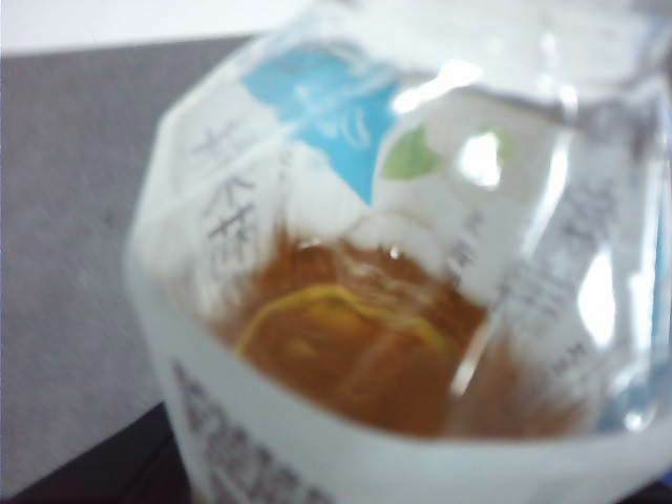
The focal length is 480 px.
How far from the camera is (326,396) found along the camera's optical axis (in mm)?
143

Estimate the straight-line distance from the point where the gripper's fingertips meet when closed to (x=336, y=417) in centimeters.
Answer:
2.0

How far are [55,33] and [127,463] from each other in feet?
2.017

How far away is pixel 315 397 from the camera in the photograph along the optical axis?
141 millimetres

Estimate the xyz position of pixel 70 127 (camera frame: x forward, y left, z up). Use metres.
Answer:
(0.490, 0.279, 0.128)

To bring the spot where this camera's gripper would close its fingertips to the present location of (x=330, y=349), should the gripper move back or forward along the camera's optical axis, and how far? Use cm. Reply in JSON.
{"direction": "forward", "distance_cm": 4.1}

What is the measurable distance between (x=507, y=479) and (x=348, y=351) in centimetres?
8.9

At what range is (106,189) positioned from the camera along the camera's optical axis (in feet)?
1.417

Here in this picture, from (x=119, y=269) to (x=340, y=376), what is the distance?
285 millimetres

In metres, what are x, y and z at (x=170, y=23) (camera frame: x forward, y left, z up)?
(0.546, 0.197, 0.261)

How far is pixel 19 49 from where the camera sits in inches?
21.66

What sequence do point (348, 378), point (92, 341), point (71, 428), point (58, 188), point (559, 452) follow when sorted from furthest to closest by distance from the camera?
point (58, 188), point (92, 341), point (71, 428), point (348, 378), point (559, 452)

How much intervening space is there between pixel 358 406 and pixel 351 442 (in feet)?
0.212

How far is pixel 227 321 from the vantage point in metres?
0.188

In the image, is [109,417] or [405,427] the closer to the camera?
[405,427]

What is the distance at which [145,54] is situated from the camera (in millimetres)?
575

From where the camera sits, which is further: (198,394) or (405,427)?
(405,427)

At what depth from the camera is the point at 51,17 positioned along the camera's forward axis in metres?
0.525

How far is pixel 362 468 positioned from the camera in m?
0.080

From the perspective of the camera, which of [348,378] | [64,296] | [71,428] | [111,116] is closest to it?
[348,378]

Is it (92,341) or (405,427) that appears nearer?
(405,427)

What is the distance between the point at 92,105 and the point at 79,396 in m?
0.336

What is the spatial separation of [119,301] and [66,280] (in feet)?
0.166

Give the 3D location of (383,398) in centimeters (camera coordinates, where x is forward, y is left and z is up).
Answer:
(15.6, -1.3, -4.8)

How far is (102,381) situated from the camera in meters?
0.318

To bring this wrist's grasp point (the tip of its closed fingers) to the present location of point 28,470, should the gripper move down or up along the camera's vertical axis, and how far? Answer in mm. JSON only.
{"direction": "down", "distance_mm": 101}

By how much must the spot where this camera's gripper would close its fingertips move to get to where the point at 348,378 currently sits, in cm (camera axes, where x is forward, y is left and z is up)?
(3.0, 0.0, -1.1)
